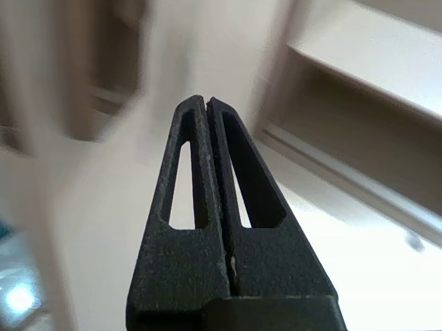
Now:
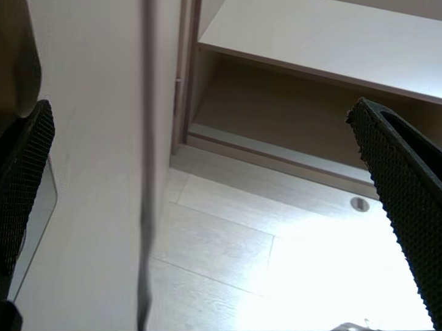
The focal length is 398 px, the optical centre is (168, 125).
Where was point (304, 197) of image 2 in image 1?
[354, 216]
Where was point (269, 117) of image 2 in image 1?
[349, 138]
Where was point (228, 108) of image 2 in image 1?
[312, 120]
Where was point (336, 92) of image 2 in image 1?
[431, 133]
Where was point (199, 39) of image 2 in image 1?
[295, 46]
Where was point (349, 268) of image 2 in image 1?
[380, 297]
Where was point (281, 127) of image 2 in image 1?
[359, 151]
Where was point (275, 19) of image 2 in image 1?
[379, 44]
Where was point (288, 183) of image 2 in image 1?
[347, 203]
